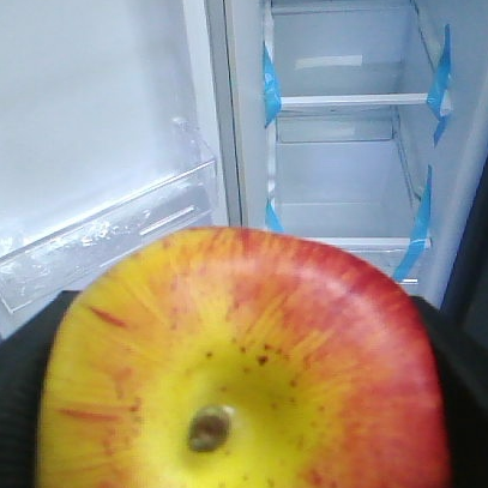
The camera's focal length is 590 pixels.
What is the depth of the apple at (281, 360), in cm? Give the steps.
True span ≈ 5.8 cm
Edge pixels: (49, 360), (433, 360)
Span in pixels = 433 − 49 = 384 px
Depth = focal length × true span ÷ span in pixels = 590 × 5.8 ÷ 384 = 8.9 cm
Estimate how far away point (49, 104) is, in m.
0.605
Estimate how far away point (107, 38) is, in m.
0.597
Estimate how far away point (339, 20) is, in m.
1.235
